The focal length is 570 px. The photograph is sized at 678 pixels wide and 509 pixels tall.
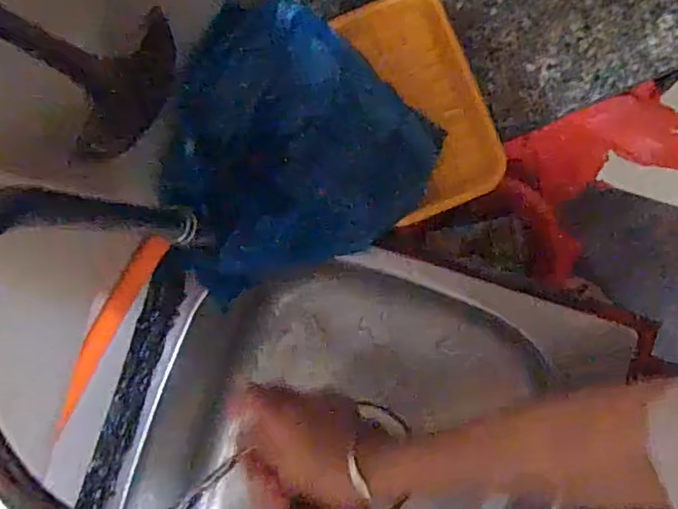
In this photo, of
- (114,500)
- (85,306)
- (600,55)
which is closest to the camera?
(85,306)

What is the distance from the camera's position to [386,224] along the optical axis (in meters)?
0.456

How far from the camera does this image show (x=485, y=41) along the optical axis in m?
0.466

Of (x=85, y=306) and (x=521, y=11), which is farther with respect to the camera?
(x=521, y=11)

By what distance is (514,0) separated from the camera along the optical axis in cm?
46.5

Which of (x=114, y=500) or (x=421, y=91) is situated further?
(x=114, y=500)

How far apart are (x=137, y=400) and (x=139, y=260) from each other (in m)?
0.136

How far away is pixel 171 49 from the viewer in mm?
377

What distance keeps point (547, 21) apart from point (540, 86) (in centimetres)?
5.5

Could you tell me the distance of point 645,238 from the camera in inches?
44.23

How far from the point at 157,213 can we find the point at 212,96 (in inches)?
3.43

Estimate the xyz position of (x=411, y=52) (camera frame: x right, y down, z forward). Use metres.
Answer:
(0.058, -0.161, 0.451)

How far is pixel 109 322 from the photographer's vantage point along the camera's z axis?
1.363 ft

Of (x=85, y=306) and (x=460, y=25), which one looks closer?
(x=85, y=306)

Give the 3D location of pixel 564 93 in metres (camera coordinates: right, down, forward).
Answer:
(0.185, -0.132, 0.450)

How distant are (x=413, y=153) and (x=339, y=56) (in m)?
0.092

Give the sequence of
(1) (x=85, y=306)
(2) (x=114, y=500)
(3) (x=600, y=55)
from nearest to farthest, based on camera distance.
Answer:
(1) (x=85, y=306) < (3) (x=600, y=55) < (2) (x=114, y=500)

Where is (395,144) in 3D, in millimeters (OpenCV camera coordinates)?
(45, -87, 449)

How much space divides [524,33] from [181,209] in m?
0.307

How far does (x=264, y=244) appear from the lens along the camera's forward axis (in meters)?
0.444

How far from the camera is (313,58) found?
0.424 metres

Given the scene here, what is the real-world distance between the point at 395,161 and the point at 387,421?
0.273 m

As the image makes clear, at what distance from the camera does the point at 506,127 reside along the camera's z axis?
0.452 meters
